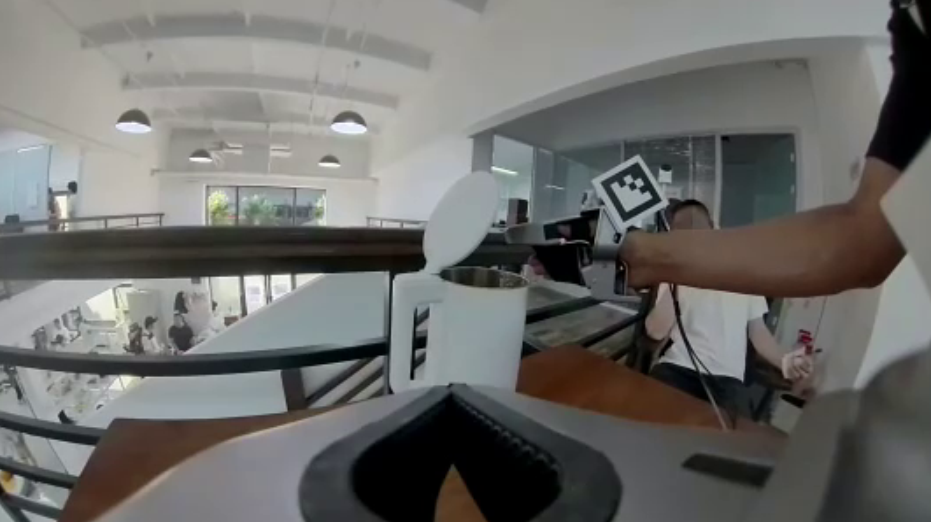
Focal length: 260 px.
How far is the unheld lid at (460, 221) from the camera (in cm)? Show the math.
Actual size: about 14.0 cm
Opposite edges: (428, 270), (491, 175)
Apparent size = sqrt((491 - 428)^2 + (270 - 175)^2) = 114 px
Distance from the camera = focal length * actual size / apparent size = 260 * 14.0 / 114 = 31.9 cm
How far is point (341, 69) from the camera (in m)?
3.983
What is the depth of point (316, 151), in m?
5.626
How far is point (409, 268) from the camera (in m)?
0.504
